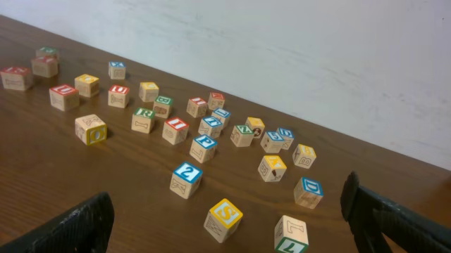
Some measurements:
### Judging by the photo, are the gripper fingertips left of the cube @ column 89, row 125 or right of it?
Right

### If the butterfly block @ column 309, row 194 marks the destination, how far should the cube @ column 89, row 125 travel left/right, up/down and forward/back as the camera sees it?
31.1 cm to the right; 10.1 cm down; 1.5 cm forward

